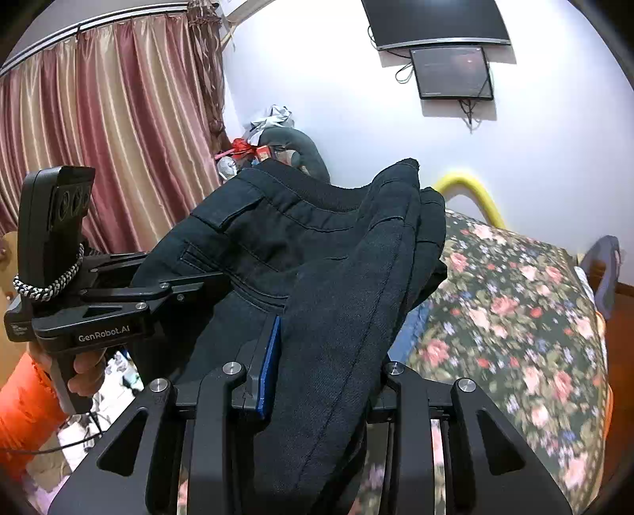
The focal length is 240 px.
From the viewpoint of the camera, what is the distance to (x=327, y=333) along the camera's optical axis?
0.09m

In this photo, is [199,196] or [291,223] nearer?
[291,223]

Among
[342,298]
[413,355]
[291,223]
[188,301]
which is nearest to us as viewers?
[342,298]

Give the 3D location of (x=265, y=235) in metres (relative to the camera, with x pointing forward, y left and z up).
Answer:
(0.178, 0.033, 0.020)

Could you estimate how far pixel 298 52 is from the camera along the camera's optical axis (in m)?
1.17

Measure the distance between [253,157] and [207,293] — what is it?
1.64 meters

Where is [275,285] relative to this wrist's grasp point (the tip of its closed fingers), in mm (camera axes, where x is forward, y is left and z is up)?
(32, 25, 22)

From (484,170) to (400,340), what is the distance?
1161mm

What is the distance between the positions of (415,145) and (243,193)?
1314 mm

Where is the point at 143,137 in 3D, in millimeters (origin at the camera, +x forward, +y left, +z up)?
(1180, 1104, 832)

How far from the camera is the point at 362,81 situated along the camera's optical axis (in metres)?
1.10

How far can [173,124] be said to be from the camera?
129.5 centimetres

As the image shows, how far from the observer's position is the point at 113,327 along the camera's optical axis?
0.303ft

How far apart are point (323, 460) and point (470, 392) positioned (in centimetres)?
5.3

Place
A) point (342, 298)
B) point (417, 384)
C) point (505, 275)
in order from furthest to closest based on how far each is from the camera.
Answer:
point (505, 275) → point (342, 298) → point (417, 384)

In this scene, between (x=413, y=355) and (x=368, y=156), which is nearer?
(x=413, y=355)

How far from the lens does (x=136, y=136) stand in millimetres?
1117

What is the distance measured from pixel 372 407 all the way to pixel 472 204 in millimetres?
1424

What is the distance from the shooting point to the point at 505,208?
101.0 centimetres

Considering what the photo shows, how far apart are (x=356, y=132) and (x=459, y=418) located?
155.0cm

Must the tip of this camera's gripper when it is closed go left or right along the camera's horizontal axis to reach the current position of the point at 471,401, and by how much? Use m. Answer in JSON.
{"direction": "right", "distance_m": 0.049}

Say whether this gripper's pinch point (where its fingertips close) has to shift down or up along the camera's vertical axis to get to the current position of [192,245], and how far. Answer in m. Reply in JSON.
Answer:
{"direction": "up", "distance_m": 0.050}

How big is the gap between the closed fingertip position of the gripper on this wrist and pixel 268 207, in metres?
0.10

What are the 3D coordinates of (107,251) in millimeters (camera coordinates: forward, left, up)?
(1176, 1309, 74)

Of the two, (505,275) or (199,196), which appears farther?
(199,196)

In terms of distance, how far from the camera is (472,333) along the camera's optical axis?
343 millimetres

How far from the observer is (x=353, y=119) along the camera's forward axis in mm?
1286
